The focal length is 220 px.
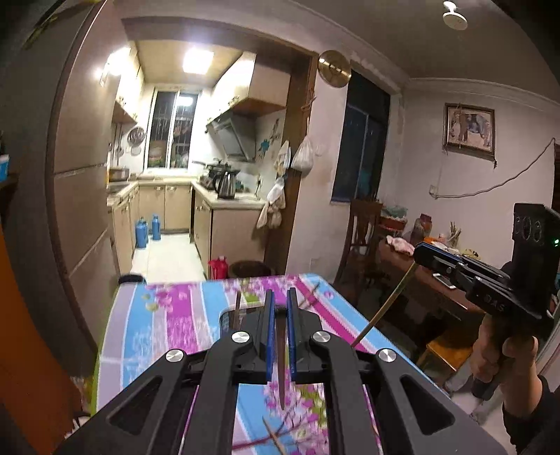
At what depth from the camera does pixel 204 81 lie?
2.485 meters

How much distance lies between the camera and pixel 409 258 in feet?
3.996

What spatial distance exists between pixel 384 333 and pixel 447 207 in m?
1.384

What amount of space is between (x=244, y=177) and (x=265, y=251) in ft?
3.286

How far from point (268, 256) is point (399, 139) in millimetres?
1991

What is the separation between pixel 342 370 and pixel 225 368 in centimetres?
4.0

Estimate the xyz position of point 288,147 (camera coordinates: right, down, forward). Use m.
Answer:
(0.076, -0.714, 1.592)

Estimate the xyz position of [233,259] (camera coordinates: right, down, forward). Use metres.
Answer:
(-0.414, 0.192, 1.923)

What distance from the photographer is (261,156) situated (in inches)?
84.02

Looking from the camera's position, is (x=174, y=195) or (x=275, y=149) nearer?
(x=275, y=149)

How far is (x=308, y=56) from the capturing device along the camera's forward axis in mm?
1245

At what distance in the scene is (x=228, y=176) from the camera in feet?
5.813

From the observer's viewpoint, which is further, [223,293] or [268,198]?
[268,198]

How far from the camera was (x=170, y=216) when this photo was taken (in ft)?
9.337

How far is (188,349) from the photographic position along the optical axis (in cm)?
43.4

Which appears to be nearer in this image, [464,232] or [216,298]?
[216,298]

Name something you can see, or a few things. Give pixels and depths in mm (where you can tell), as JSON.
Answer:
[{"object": "wooden table", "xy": [428, 286], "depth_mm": 908}, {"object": "flowered tablecloth", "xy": [168, 315], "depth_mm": 525}, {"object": "brown chopstick", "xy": [281, 357]}, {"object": "dark container", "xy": [227, 320]}]

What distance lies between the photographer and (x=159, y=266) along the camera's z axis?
209.3 cm
